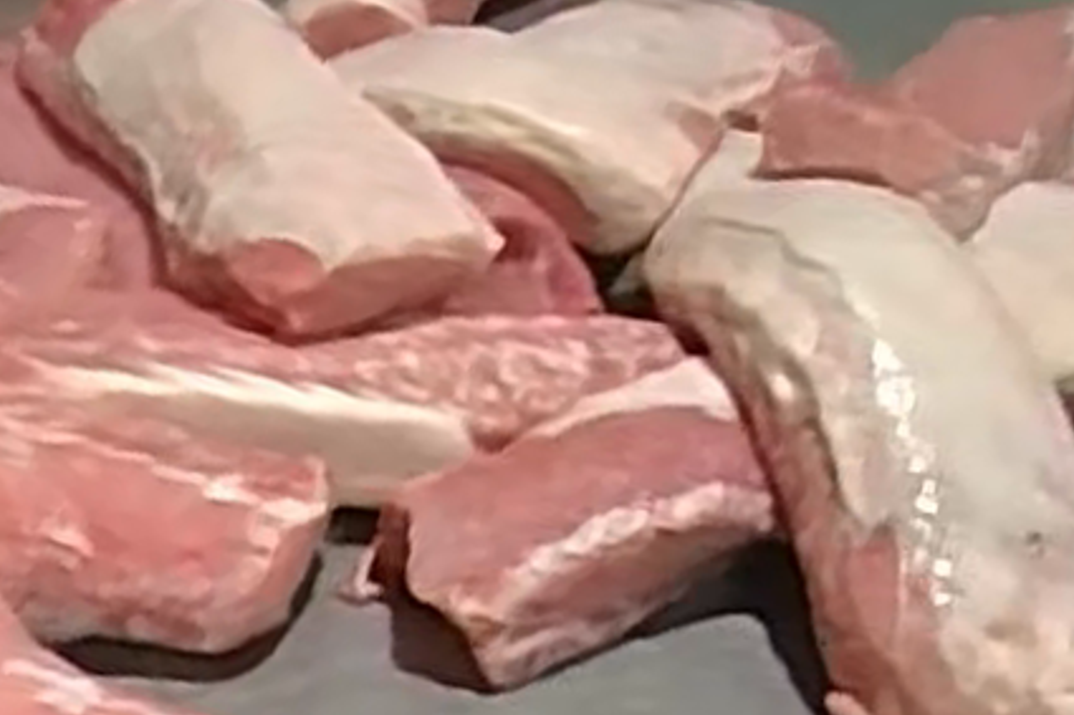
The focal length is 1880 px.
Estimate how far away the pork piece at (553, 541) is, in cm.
78.9
